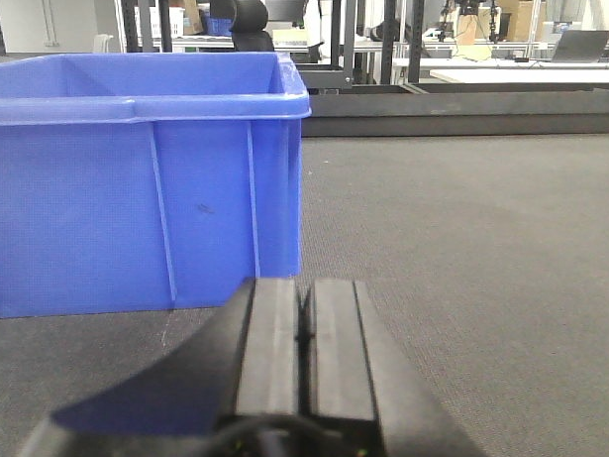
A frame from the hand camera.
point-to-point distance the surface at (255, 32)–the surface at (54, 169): 208.8 cm
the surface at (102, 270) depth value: 36.8 cm
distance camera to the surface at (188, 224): 35.9 cm
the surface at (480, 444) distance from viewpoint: 27.8 cm
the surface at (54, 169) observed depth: 32.4 cm
